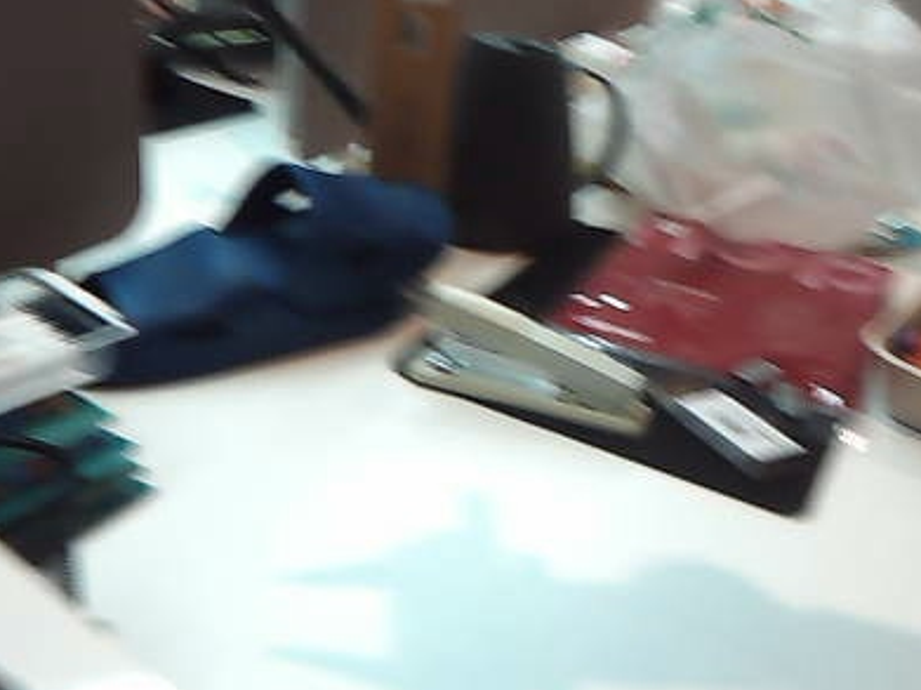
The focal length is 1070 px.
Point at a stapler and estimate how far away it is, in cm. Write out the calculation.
Pixel: (493, 354)
Edges: (514, 406), (539, 322)
Apparent span = sqrt((539 - 514)^2 + (406 - 322)^2) = 88 px
Physical span ≈ 5.8 cm
Depth = focal length * physical span / apparent span = 1070 * 5.8 / 88 = 70.5 cm
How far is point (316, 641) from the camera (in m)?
0.515
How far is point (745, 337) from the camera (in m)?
0.816
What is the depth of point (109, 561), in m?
0.555
